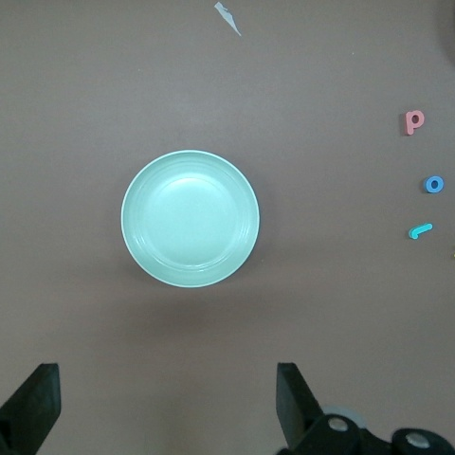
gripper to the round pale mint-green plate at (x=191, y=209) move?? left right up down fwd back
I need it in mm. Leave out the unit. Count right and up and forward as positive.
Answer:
[7, 62, 383]
